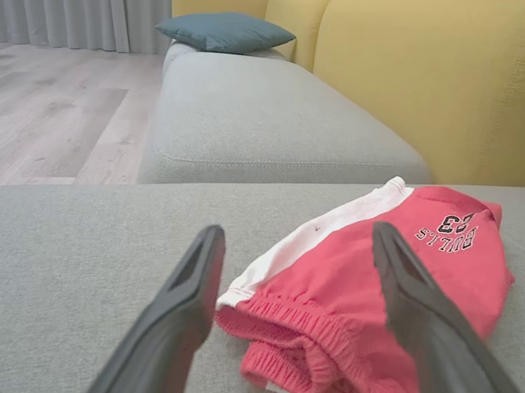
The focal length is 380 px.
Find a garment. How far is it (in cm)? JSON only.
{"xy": [300, 304], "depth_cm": 22.1}
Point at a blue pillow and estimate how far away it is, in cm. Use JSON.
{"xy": [229, 31], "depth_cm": 161.5}
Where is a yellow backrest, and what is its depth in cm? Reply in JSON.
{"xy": [485, 66], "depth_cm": 68.2}
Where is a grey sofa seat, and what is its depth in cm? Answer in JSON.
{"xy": [253, 122], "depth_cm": 74.1}
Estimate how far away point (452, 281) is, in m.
0.29
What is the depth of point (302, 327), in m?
0.20
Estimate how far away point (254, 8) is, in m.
2.63
